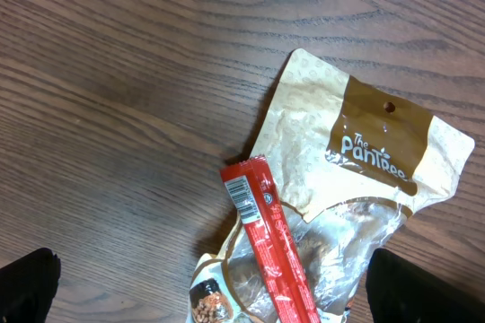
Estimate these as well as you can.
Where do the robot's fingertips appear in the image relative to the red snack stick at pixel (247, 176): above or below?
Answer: Below
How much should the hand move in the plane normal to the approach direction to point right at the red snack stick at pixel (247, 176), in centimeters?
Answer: Right by 2.8 cm and down by 2.5 cm
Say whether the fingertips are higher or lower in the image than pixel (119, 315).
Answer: Higher
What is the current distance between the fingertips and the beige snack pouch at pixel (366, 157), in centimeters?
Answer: 15.0 cm
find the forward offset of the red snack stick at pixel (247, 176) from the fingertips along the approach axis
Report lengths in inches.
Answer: 4.2 in
